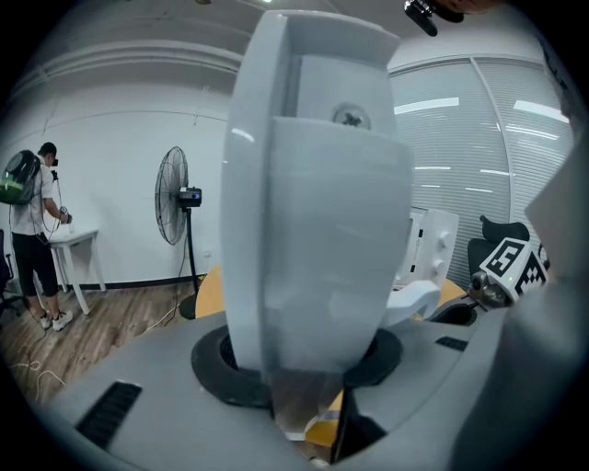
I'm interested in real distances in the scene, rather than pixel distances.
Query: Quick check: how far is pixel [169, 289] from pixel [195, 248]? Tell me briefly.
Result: 0.58 m or so.
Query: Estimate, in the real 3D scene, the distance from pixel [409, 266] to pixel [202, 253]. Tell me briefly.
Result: roughly 1.90 m
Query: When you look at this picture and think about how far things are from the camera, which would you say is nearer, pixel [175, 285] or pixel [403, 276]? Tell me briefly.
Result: pixel [403, 276]
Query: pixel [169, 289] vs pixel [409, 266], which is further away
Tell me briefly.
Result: Pixel [169, 289], by depth.
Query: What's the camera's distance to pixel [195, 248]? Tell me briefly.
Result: Roughly 1.48 m from the viewpoint.
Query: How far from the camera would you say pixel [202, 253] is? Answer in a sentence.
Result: Its depth is about 1.53 m.
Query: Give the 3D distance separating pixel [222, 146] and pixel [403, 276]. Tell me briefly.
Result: approx 2.06 m
